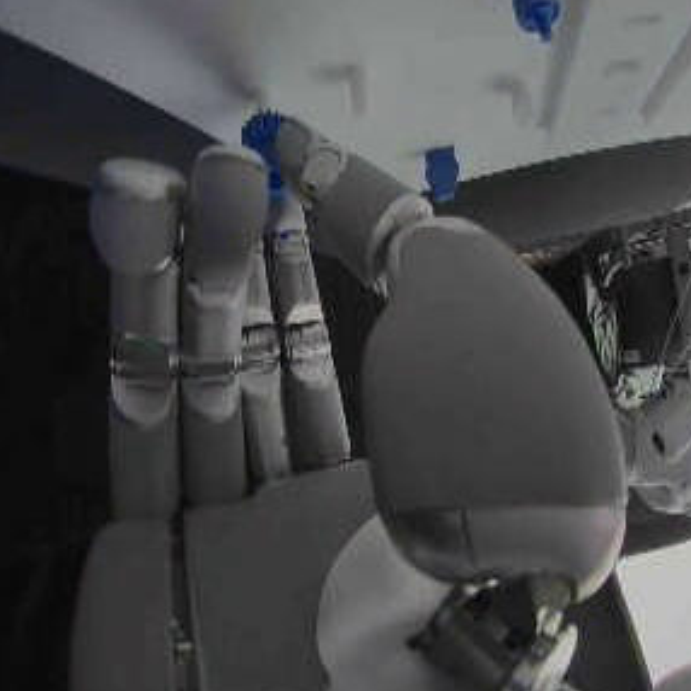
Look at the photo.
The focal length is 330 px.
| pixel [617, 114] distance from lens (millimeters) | 125 |
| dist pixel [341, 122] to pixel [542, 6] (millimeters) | 100 |
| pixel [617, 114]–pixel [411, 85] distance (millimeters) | 128 |
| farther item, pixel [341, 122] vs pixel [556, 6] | pixel [341, 122] |
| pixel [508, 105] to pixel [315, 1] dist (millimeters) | 109 |
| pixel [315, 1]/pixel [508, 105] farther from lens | pixel [508, 105] |
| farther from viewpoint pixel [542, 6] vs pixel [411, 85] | pixel [411, 85] |
